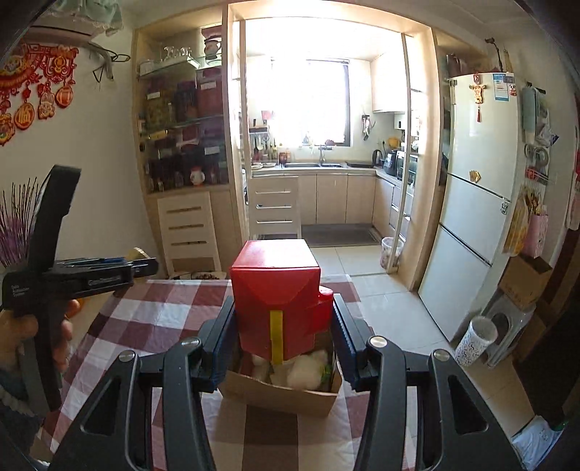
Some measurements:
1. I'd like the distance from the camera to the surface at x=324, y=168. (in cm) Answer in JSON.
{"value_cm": 248.4}
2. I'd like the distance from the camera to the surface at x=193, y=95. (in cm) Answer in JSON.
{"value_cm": 106.7}
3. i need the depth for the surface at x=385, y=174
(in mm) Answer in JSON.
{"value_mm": 2239}
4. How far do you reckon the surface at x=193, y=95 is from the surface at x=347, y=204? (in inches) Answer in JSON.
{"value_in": 84.1}
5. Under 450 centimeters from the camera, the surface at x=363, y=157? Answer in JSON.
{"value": true}
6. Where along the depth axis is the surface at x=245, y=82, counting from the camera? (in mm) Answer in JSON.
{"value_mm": 1195}
